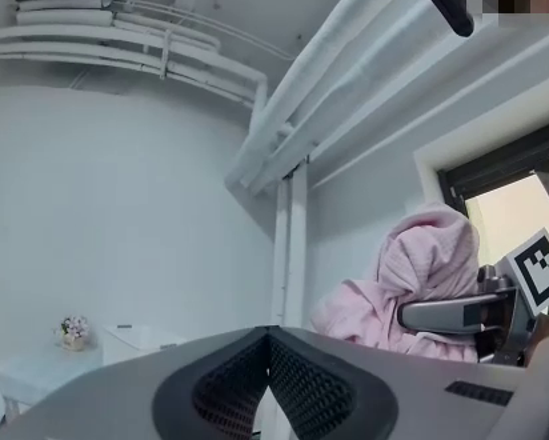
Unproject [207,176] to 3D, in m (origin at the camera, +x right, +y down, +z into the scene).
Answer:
(-0.523, -0.341, 1.504)

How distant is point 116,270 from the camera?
3.396 feet

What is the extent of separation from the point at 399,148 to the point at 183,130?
153.9 centimetres

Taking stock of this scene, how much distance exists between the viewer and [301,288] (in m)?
1.042

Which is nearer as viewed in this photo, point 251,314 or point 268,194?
point 251,314

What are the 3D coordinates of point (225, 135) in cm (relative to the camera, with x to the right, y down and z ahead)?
(-42.7, -75.6, 168.7)

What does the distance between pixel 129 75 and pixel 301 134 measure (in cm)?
173.2

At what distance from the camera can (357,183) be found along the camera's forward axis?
3.367 feet

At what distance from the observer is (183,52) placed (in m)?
1.131

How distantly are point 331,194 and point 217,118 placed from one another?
125.6 cm

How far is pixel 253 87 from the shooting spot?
150.4cm

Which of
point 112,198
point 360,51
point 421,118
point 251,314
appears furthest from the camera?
point 251,314

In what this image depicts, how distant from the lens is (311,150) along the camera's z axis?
1064 millimetres

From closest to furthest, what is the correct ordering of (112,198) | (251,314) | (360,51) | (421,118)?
(421,118) → (360,51) → (112,198) → (251,314)

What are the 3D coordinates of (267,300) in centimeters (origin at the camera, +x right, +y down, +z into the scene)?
(-5.4, 62.5, 148.3)

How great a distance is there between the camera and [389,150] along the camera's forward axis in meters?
0.876

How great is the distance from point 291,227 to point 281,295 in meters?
0.405

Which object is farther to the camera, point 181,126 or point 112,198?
point 181,126

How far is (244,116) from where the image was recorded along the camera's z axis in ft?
6.048

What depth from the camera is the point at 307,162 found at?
127.6cm

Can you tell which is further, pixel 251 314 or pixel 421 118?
pixel 251 314

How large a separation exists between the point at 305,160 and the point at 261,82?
0.736m

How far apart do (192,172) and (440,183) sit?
154.6 cm
